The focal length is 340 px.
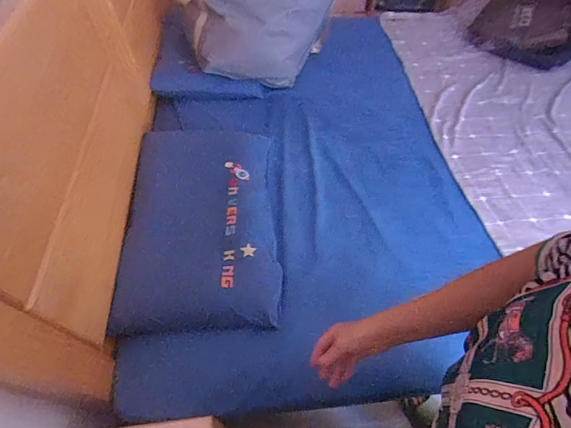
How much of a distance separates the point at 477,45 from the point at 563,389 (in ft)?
6.027

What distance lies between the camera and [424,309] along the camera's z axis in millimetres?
469

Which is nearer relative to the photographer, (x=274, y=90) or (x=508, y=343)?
(x=508, y=343)

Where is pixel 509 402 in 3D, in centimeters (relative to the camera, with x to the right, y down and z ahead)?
(16.7, 14.1, 25.6)

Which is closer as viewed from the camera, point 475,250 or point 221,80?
point 475,250

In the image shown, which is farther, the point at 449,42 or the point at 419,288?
the point at 449,42

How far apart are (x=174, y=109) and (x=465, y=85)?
1214 mm

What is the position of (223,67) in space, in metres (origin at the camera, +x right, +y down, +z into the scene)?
(-0.242, -0.572, 1.342)

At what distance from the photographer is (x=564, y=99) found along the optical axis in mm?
1476

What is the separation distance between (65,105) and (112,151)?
0.543ft

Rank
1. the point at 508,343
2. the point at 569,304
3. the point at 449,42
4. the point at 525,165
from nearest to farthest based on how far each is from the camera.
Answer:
the point at 569,304 < the point at 508,343 < the point at 525,165 < the point at 449,42

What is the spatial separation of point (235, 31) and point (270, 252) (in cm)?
82.3

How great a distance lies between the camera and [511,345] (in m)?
0.279

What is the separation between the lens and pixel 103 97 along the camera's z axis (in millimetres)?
1020

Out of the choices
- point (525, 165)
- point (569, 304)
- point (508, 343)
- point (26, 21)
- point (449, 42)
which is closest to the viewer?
point (569, 304)

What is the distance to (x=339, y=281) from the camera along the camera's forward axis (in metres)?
1.013

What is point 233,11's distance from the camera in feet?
4.005

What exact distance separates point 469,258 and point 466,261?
0.044 ft

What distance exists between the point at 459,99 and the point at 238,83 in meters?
0.907

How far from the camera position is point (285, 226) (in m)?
1.012

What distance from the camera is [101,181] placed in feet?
3.211

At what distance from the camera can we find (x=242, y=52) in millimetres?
1287

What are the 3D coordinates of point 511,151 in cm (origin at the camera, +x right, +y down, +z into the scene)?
(82.6, -22.9, 125.7)
